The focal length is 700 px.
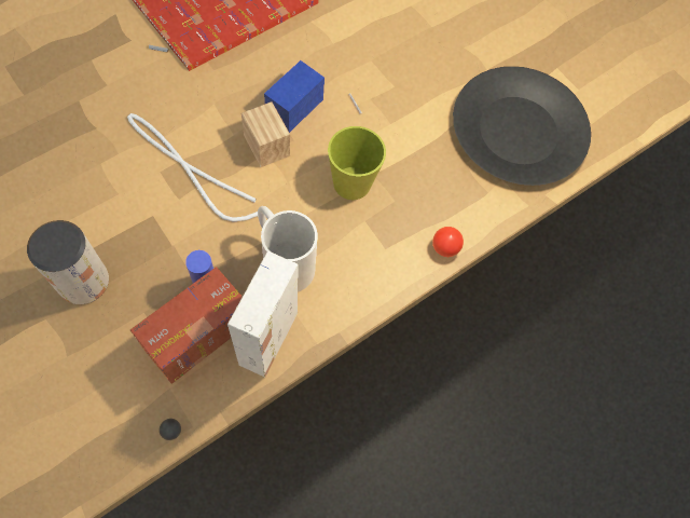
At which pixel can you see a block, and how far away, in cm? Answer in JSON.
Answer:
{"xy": [297, 94], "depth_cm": 101.3}

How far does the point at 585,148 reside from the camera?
1052 mm

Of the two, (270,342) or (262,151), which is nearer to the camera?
(270,342)

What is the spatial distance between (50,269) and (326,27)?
58.7 centimetres

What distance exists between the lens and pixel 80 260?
2.724 ft

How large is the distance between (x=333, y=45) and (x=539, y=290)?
0.896 metres

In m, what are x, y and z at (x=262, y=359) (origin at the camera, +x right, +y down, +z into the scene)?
(-0.096, 0.118, 0.825)

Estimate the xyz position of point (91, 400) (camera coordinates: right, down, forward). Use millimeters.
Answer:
(-315, 176, 879)

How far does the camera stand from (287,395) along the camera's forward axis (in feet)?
5.224

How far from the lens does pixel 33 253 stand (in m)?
0.821

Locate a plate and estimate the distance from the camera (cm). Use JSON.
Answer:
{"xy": [522, 125], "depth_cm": 108.1}

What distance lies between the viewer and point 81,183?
0.996 meters

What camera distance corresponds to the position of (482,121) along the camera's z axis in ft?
3.539

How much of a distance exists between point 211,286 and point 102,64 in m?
0.440

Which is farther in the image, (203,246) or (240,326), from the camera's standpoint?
(203,246)

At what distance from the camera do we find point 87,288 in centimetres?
88.9

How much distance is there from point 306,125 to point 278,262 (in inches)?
13.59

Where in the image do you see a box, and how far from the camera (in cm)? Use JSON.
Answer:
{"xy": [265, 313], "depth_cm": 75.7}

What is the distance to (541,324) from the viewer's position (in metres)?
1.700

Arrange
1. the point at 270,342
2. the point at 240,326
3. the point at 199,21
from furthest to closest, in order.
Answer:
the point at 199,21
the point at 270,342
the point at 240,326
